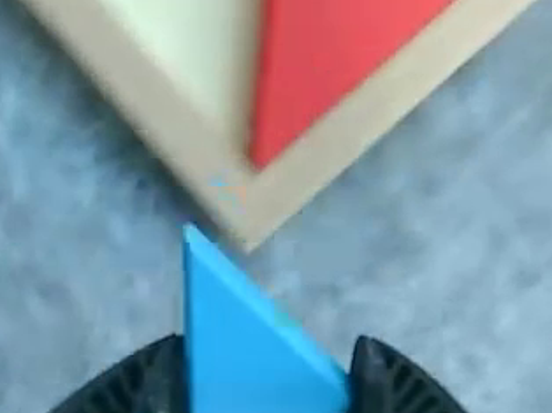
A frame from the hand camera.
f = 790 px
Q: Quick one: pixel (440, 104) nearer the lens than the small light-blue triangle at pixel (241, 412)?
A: No
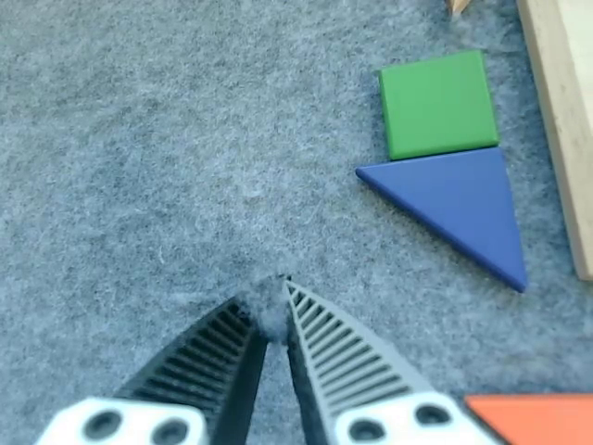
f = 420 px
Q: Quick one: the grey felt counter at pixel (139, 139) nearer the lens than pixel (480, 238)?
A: No
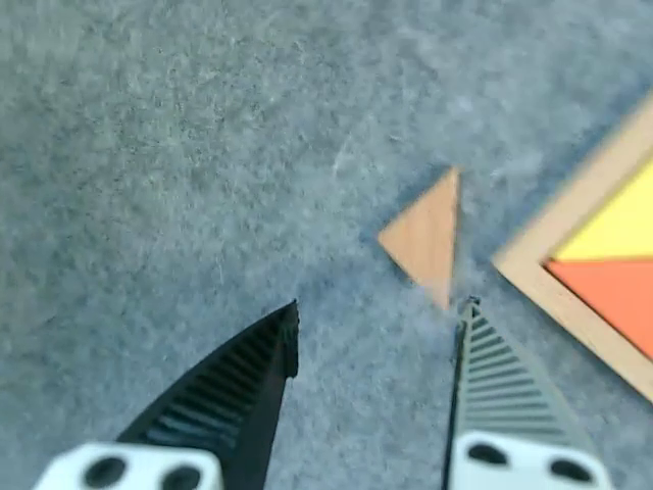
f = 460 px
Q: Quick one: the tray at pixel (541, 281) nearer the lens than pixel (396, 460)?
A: Yes
